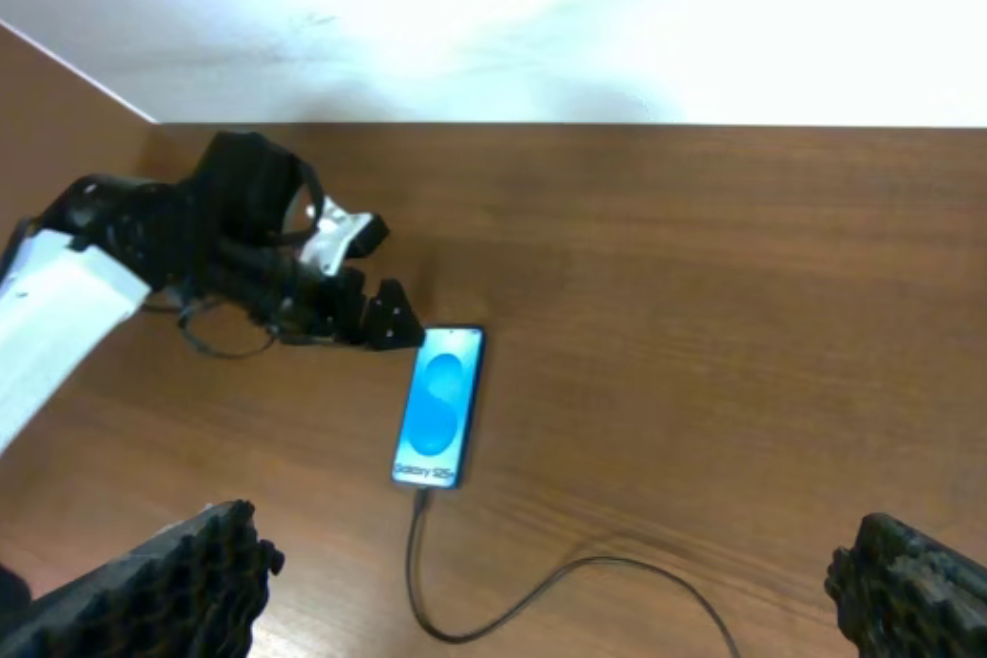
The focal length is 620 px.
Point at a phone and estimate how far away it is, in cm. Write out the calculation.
Pixel: (438, 412)
Opposite edges: (424, 485), (454, 327)
Size in the image = sqrt((454 - 424)^2 + (485 - 327)^2) = 161 px
True size: about 15.7 cm
Depth = focal length * true size / size in the image = 620 * 15.7 / 161 = 60.5 cm
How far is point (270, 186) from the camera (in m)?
0.482
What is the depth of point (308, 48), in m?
0.686
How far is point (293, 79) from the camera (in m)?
0.757
